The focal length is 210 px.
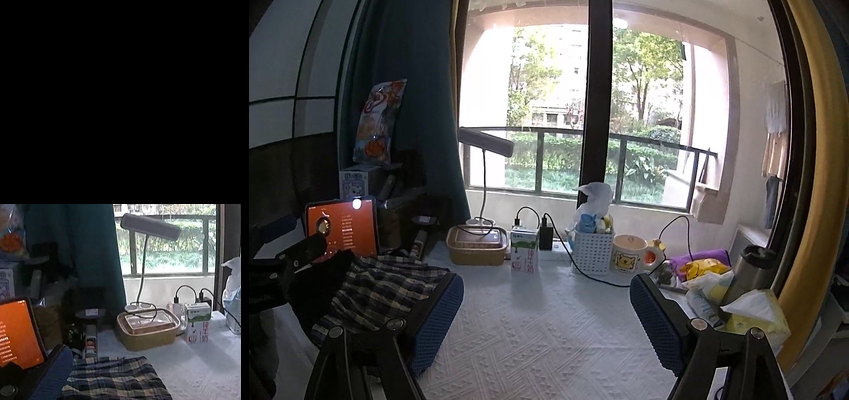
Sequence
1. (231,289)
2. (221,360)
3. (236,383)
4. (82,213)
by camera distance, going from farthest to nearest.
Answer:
(231,289), (82,213), (221,360), (236,383)

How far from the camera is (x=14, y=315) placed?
445mm

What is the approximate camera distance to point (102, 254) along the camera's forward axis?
55.1cm

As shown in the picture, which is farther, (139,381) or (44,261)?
(44,261)

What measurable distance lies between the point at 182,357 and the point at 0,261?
0.569m

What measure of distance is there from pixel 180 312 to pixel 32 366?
441 millimetres

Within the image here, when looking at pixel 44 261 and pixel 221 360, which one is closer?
pixel 221 360

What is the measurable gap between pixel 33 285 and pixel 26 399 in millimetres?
492

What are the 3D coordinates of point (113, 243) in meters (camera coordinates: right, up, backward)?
(-0.020, 0.153, -0.536)

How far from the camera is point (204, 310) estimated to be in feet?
1.647

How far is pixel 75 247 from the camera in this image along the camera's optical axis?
55.6 cm

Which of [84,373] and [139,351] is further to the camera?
[139,351]

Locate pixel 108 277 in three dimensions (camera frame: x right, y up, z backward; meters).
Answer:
(-0.034, 0.068, -0.585)

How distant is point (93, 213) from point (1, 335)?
0.372 metres

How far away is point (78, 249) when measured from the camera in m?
0.554

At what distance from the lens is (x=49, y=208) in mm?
590

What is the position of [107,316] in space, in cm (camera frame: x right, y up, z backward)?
(-3.5, -3.8, -55.5)

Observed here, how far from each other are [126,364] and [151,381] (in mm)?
69

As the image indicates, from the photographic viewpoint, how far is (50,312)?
0.493 m

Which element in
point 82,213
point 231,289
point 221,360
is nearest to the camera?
point 221,360

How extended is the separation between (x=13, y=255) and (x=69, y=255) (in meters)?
0.176

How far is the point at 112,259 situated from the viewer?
556 mm

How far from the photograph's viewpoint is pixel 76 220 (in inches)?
20.27
